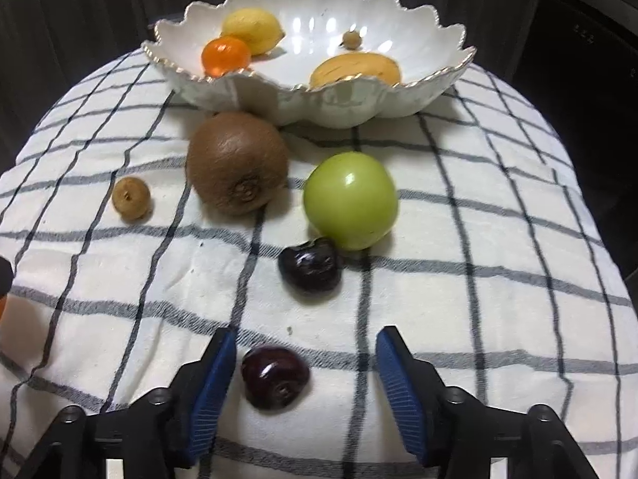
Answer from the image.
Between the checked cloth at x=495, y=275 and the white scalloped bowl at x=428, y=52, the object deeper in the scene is the white scalloped bowl.
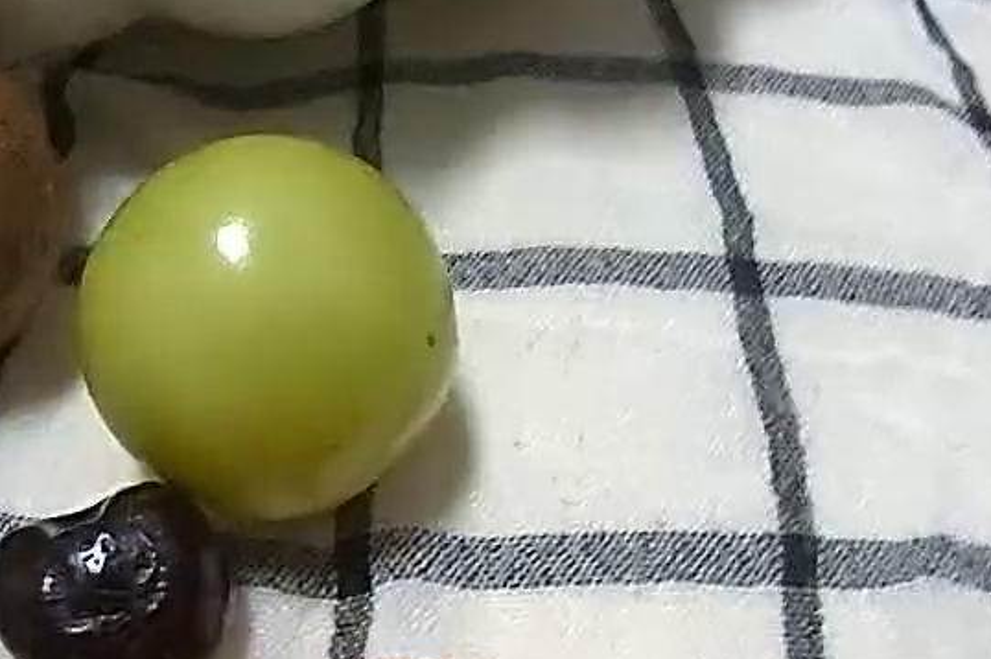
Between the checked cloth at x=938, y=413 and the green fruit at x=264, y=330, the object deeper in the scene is the checked cloth.
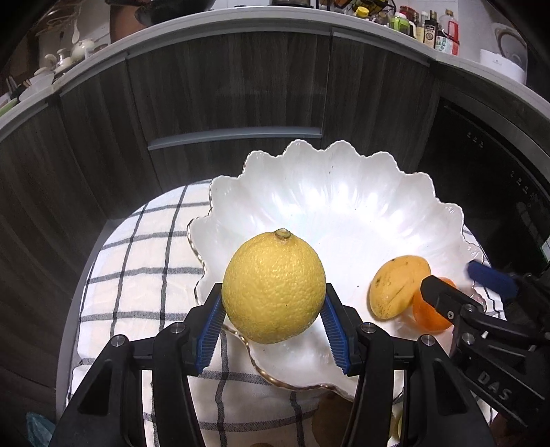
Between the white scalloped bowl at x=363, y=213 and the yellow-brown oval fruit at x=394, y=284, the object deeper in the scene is the white scalloped bowl.
